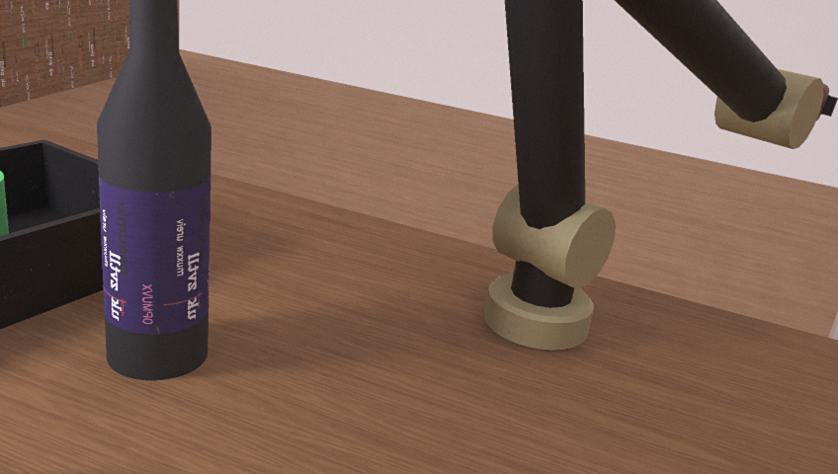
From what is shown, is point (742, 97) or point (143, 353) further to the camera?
point (742, 97)

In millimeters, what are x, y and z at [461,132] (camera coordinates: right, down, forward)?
(252, -612, 4615)

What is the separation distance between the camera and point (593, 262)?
686 mm

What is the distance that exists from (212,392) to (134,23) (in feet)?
0.872

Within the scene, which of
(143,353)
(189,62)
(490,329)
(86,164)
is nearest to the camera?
(143,353)

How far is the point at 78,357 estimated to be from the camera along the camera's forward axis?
0.602 meters

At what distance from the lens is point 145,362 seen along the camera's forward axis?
580mm

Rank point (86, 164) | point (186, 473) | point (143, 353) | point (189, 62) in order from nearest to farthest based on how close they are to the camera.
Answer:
point (186, 473), point (143, 353), point (86, 164), point (189, 62)

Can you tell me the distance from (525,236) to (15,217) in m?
0.529

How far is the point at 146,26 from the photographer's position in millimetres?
508

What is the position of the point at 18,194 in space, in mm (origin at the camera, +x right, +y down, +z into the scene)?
(-417, -45, 818)

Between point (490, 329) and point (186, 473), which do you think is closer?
point (186, 473)

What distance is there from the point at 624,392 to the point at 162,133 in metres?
0.412

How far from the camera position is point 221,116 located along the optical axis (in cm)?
434.2

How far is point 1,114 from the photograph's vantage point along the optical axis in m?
3.904

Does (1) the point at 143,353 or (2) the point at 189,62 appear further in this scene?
(2) the point at 189,62

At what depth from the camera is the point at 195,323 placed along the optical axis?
1.934 ft

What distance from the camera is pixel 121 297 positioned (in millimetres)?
562

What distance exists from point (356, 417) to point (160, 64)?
11.05 inches

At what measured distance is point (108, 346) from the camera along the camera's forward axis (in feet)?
1.940

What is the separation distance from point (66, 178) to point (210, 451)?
427 millimetres

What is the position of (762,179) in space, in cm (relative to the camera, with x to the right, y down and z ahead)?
(194.3, -32.7, 444.8)

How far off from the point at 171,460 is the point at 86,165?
400 millimetres
